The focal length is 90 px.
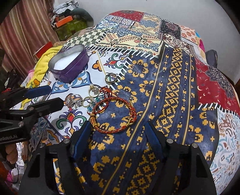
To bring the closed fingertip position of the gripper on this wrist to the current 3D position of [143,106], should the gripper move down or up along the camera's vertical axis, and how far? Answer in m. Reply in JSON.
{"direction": "up", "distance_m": 0.026}

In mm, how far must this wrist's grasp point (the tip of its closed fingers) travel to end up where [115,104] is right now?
30

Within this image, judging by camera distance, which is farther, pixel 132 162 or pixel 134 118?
pixel 134 118

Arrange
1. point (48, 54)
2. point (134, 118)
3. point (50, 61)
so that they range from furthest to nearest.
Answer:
point (48, 54)
point (50, 61)
point (134, 118)

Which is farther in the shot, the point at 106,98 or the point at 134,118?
the point at 106,98

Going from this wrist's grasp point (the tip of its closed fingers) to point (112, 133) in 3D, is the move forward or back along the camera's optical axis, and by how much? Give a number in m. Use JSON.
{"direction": "back", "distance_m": 0.026}

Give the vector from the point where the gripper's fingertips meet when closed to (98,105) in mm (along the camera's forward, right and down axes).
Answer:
(8, -29, -27)

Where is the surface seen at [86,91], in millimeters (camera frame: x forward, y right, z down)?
(152, -51, -13)

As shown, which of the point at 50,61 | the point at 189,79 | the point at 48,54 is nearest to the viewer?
the point at 189,79

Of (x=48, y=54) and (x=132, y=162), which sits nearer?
(x=132, y=162)

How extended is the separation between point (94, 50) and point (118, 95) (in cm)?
15.5

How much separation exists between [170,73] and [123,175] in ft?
0.592

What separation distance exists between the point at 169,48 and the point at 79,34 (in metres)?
1.078

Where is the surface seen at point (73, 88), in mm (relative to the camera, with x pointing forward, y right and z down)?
(157, -81, -19)

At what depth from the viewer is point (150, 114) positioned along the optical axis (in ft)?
0.399

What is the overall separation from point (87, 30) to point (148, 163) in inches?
45.82

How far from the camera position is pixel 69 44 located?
24.5 centimetres

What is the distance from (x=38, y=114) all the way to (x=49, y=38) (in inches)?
74.44

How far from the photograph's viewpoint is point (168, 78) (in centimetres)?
15.2

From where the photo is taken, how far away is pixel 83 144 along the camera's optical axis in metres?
0.080

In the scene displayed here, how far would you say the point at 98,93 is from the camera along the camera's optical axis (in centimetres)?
14.9

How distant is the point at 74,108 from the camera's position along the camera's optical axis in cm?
13.7

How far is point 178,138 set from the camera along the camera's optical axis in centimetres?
8.9

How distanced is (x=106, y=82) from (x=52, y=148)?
13.1cm

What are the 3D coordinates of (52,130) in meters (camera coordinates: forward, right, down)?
(0.104, -0.093, 0.045)

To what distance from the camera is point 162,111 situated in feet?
0.401

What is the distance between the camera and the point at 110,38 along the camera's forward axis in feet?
0.695
